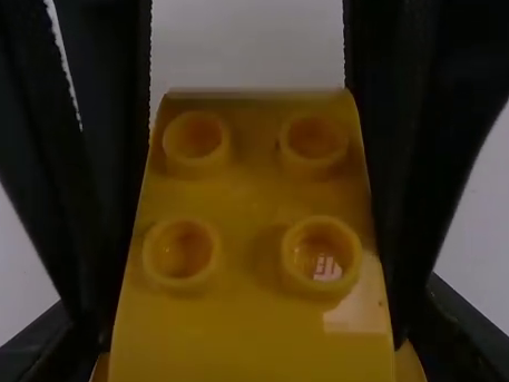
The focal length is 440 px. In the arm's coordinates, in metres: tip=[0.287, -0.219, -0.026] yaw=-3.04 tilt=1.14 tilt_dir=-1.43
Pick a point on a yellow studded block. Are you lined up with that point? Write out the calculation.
Yellow studded block: pixel (251, 242)
Going straight down, the gripper lands at: (251, 291)
Offset right in the image ≈ 0.004 m
Offset up in the image ≈ -0.006 m, ignoring height (the point only appears above the landing spot because of the viewpoint)
Image right, in the arm's axes = (cos(yaw), sin(yaw)) = (cos(-3.04), sin(-3.04)) = (-0.995, -0.101)
Image up, in the arm's axes = (-sin(yaw), cos(yaw)) = (0.101, -0.995)
Move = offset right * image right + offset up * image up = 0.004 * (-0.995, -0.101) + (-0.006) * (0.101, -0.995) = (-0.005, 0.006) m
Goal = tip + move = (0.287, -0.219) + (-0.005, 0.006) = (0.282, -0.213) m
Distance to move = sqrt((-0.005)^2 + 0.006^2) = 0.008 m
Lined up (within 0.02 m)? 0.008 < 0.02, so yes
